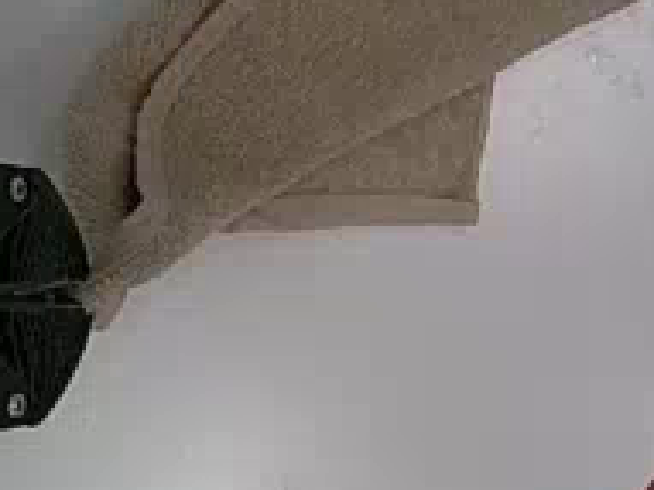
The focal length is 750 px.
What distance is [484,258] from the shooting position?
42.3 cm

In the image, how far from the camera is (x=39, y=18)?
0.274m

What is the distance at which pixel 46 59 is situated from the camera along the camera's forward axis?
278 mm

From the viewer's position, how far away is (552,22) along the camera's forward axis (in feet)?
1.272

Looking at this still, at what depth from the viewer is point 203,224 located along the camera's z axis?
0.297m

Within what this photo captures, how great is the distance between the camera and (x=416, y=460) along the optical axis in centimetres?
43.3

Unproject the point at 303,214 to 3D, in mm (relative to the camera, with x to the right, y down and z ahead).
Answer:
(-11, -14, 343)

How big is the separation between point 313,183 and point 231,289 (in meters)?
0.062

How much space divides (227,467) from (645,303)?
1.057 ft

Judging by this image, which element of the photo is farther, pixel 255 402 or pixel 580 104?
pixel 580 104

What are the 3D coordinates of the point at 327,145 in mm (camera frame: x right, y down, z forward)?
(0, -43, 329)

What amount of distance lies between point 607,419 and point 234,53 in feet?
1.268

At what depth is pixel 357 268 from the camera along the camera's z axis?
0.377 metres

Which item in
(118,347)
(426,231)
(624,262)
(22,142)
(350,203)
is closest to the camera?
(22,142)

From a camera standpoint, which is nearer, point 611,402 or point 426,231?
point 426,231

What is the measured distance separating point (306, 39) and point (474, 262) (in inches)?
6.49

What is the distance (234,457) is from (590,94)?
288mm

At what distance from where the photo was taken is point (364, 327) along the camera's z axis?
0.389 m

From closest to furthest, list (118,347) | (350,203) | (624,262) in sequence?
(118,347) → (350,203) → (624,262)

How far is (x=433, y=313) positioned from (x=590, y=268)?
130mm

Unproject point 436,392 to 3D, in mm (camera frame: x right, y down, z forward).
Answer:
(64, 86, 429)

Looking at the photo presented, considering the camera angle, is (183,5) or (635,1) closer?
(183,5)

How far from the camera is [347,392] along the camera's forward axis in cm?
39.2
